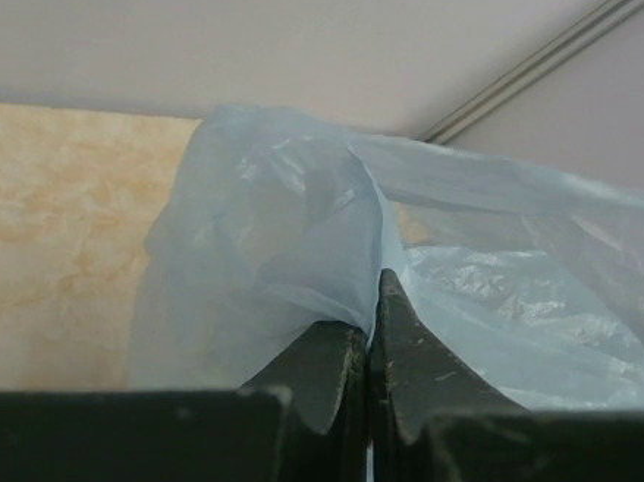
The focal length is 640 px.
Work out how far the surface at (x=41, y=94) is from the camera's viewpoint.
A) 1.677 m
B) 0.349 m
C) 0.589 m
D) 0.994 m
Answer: C) 0.589 m
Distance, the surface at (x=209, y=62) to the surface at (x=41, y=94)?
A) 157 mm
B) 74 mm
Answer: A) 157 mm
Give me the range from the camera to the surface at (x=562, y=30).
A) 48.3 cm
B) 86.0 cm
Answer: B) 86.0 cm
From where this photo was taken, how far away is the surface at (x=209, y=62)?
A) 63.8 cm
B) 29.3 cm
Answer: A) 63.8 cm
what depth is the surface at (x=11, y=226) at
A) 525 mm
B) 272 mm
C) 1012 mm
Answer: A) 525 mm
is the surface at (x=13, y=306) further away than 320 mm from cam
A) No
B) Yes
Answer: B) Yes
